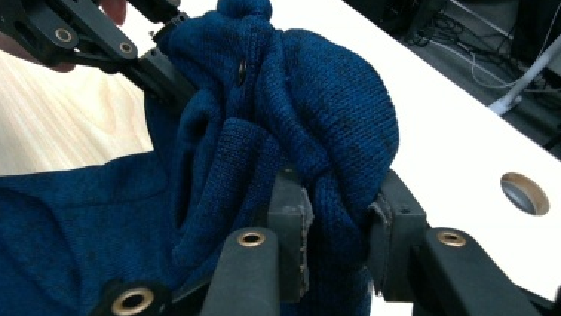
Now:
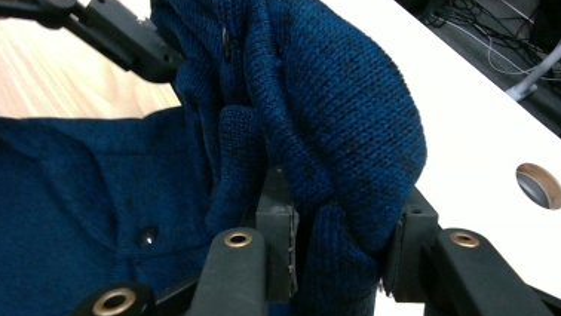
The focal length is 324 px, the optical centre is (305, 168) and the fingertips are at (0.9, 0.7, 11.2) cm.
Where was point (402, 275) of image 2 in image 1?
[392, 274]
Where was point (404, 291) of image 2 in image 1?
[393, 290]
